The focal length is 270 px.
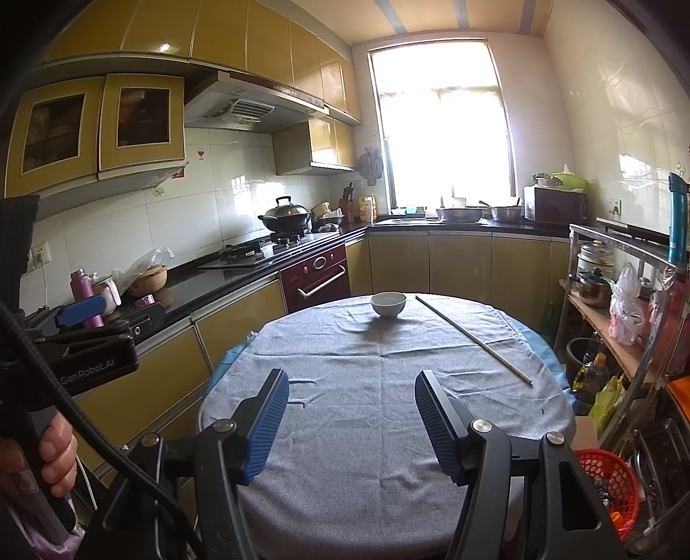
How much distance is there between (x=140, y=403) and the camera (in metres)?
0.515

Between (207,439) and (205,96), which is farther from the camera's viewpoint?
(205,96)

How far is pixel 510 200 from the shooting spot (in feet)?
5.320

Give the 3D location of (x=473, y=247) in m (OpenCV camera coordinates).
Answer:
(0.797, -0.362, 1.532)

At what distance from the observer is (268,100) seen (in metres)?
0.993

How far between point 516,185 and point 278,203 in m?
1.840

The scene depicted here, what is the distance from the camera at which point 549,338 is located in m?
1.384

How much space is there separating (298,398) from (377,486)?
0.260 m

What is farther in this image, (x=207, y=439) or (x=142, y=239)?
(x=142, y=239)

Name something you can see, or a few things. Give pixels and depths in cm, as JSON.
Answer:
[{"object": "bowl", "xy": [388, 304], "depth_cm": 83.5}]

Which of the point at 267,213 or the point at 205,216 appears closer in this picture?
the point at 205,216

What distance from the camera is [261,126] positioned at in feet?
4.551

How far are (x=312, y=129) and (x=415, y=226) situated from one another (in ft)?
3.191

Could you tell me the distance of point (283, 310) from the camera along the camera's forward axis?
1.064m

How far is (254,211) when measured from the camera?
1581 millimetres

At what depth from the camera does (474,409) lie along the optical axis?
0.420 meters

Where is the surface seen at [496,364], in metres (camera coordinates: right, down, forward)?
(0.337, 0.138, 0.526)

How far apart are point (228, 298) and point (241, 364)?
0.876ft
